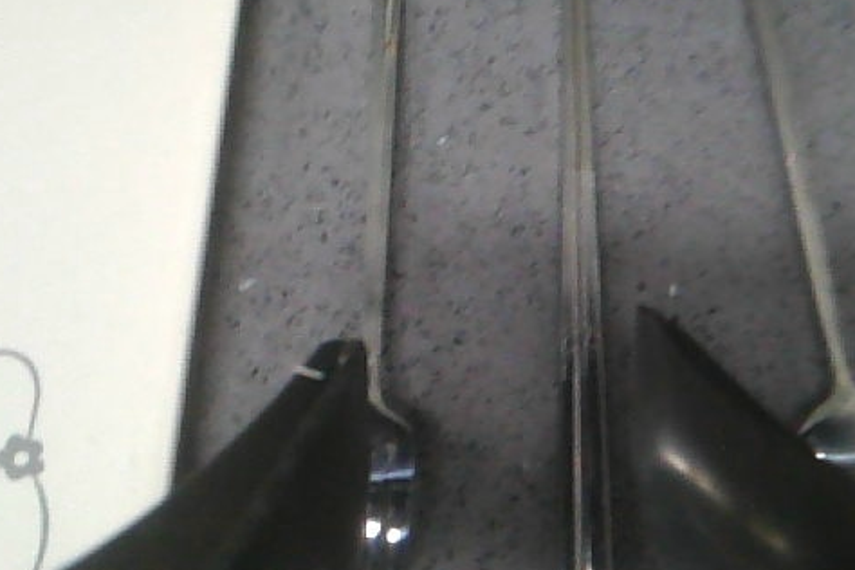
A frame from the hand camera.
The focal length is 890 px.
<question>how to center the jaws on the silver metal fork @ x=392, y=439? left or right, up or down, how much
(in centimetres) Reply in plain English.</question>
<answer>Approximately 3 centimeters left and 7 centimeters down.</answer>
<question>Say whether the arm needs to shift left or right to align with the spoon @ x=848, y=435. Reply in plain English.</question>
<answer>For the spoon @ x=848, y=435, it's right.</answer>
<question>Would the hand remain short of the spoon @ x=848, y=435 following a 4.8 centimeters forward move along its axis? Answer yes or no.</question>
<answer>yes</answer>
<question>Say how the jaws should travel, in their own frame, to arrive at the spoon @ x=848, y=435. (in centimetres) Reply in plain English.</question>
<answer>It's 9 centimeters right, 9 centimeters down and 11 centimeters forward in the gripper's frame.</answer>
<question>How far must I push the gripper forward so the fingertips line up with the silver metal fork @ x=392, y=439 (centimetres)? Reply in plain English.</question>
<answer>Roughly 9 centimeters.</answer>
